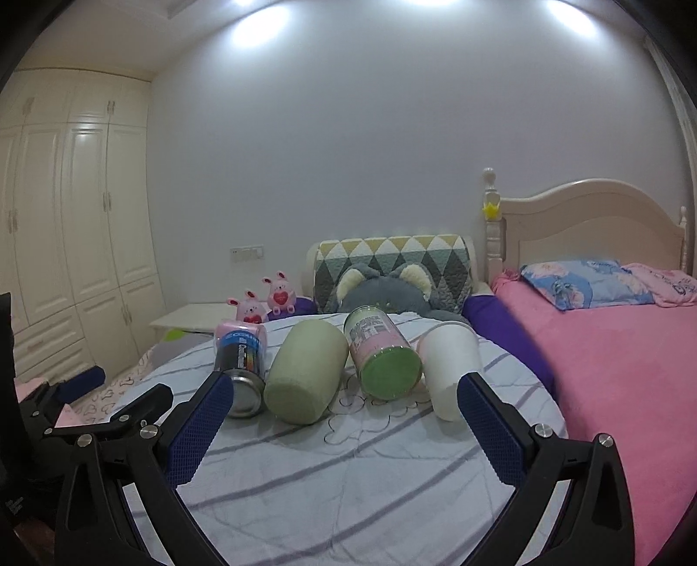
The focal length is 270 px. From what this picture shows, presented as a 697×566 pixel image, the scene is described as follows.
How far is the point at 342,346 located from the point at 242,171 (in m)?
1.372

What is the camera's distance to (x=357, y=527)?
12.9 cm

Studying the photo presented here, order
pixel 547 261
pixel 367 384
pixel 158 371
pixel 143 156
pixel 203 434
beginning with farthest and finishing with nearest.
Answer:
pixel 143 156, pixel 547 261, pixel 158 371, pixel 367 384, pixel 203 434

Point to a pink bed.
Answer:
[610,348]

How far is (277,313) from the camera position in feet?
3.206

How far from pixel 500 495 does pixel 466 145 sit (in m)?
1.260

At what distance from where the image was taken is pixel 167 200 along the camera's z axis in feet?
4.943

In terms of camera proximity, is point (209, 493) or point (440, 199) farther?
point (440, 199)

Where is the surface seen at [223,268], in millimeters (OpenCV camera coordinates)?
(-732, -183, 1530)

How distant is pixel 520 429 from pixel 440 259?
1.022 meters

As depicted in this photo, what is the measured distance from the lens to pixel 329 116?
1090 mm

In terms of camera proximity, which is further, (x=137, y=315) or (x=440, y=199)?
(x=137, y=315)

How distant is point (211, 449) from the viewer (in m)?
0.205

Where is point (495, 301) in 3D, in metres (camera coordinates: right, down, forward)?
(0.537, 0.011, 0.844)

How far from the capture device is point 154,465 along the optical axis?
4.8 centimetres

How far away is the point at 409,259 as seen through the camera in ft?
3.424

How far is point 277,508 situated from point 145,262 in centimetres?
207.7

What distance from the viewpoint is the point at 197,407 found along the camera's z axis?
3.08 inches
